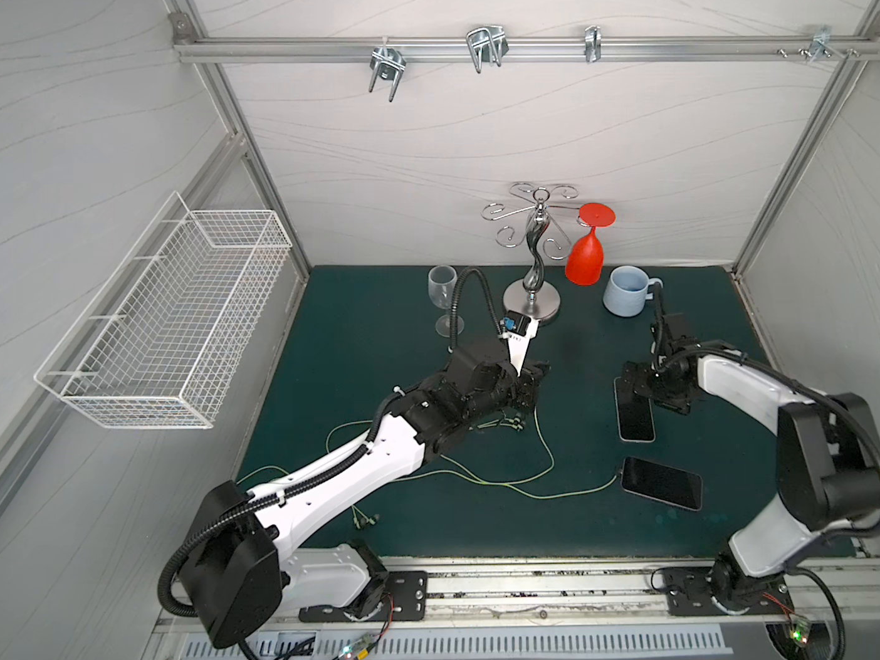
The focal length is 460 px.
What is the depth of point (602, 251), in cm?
101.0
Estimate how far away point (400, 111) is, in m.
0.93
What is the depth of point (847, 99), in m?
0.90
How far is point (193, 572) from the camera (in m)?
0.43
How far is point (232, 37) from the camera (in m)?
0.82
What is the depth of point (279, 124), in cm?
94.9
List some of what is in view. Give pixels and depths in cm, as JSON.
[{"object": "black phone purple frame", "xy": [645, 479], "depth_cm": 106.2}, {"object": "silver glass holder stand", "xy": [534, 219], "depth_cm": 94.7}, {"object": "metal hook", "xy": [821, 41], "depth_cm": 78.0}, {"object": "white wire basket", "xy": [165, 341], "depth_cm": 69.7}, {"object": "aluminium top rail", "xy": [191, 49], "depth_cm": 78.9}, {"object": "red plastic goblet", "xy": [586, 255], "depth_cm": 99.1}]
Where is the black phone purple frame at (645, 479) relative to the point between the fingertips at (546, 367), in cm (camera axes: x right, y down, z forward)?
25.5, 29.4, 29.1
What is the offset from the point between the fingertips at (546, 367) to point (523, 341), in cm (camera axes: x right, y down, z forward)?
-4.3, -4.9, -9.0
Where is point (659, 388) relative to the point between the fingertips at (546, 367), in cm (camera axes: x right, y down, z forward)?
20.6, 4.3, 4.8
